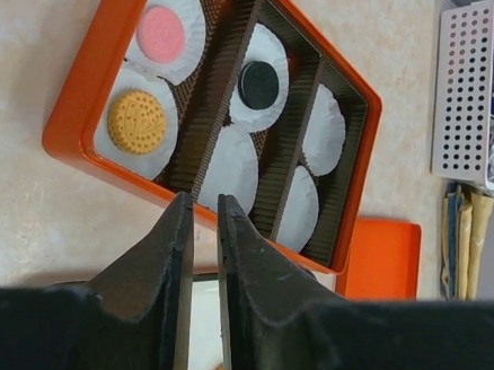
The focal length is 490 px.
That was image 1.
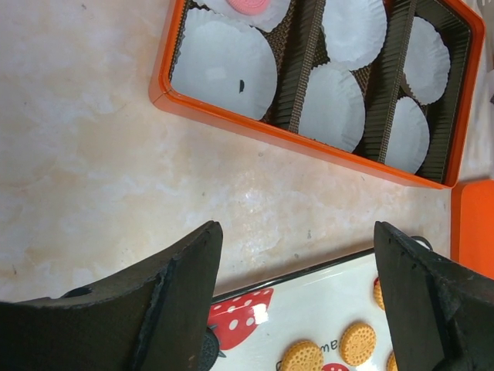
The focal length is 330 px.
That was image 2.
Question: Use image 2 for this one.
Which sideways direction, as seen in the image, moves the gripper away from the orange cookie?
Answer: Left.

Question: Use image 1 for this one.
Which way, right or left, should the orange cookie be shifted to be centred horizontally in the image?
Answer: Right.

